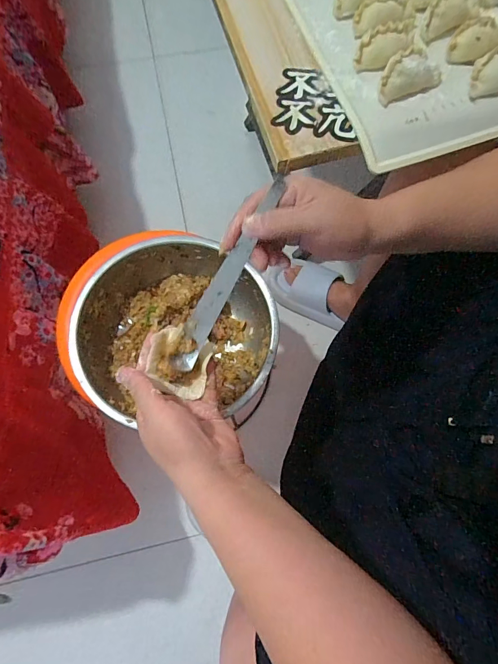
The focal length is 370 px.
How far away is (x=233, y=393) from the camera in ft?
1.448

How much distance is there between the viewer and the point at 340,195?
29.2cm

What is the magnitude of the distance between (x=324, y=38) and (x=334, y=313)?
0.506m

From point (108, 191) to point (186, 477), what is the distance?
3.294 feet

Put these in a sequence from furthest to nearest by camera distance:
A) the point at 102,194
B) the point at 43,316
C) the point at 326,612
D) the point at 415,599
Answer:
the point at 102,194
the point at 43,316
the point at 415,599
the point at 326,612

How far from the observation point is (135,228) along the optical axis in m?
1.158

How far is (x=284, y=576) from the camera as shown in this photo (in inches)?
9.13

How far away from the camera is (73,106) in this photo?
0.898 m

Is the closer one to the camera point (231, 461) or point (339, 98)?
point (231, 461)

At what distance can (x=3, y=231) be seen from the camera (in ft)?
1.727

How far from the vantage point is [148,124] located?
42.13 inches

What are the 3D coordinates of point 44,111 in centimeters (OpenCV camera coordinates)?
(-36.0, -38.8, 67.8)

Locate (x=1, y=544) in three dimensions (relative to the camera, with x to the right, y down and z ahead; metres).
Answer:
(-0.244, 0.212, 0.372)

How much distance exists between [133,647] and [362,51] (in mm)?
919

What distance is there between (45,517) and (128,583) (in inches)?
12.70

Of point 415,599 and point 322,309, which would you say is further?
point 322,309

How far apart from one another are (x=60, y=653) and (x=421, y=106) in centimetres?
96.2

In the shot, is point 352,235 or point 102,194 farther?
point 102,194

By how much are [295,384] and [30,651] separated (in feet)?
2.202

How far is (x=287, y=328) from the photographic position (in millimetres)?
816

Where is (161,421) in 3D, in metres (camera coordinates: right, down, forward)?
(-0.064, 0.066, 0.276)

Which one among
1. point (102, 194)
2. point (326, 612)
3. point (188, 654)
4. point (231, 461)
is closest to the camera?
point (326, 612)

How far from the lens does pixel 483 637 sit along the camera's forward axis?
278 millimetres
